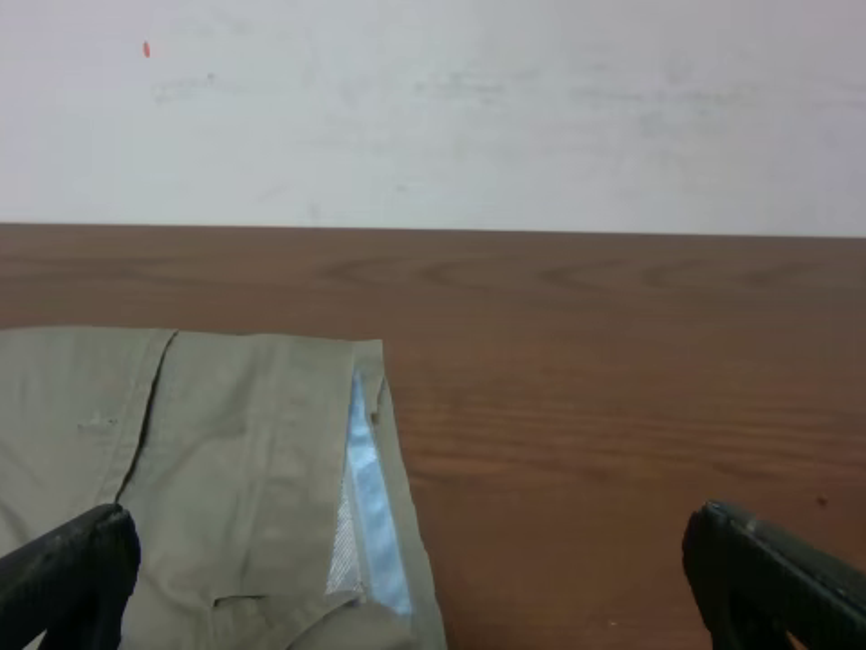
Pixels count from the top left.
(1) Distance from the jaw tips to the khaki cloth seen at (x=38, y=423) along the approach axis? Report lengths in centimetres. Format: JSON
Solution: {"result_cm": 17.3}
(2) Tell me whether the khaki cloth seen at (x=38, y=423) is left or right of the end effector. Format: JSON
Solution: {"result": "left"}
